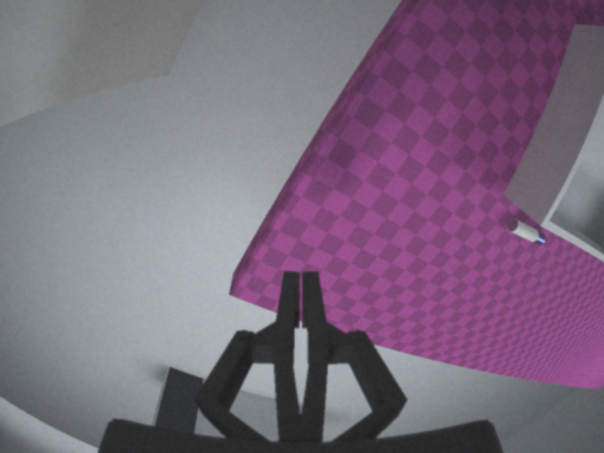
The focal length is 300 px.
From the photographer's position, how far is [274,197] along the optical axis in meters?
0.891

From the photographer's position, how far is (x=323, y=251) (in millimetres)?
199

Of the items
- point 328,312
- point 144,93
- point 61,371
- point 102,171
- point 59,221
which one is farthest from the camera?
point 61,371

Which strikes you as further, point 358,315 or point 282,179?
point 282,179

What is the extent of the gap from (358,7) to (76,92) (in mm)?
660

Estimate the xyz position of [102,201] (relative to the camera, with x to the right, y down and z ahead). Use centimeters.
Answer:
(-66.4, -8.4, 86.0)

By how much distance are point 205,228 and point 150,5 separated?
2.215 feet

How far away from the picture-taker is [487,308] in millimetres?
245

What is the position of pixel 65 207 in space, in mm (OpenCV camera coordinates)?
(-845, -70, 860)

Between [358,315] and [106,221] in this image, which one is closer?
[358,315]

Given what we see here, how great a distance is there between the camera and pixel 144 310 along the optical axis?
1.123 meters

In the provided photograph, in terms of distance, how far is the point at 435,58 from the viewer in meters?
0.138

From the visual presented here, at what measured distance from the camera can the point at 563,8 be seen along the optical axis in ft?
0.364

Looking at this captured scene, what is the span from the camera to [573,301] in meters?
0.262

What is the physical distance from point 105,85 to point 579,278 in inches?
28.97

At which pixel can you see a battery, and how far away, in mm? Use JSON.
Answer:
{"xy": [526, 231], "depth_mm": 188}

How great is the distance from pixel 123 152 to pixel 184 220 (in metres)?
0.289

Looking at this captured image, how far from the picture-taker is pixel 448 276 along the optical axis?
21.8 centimetres
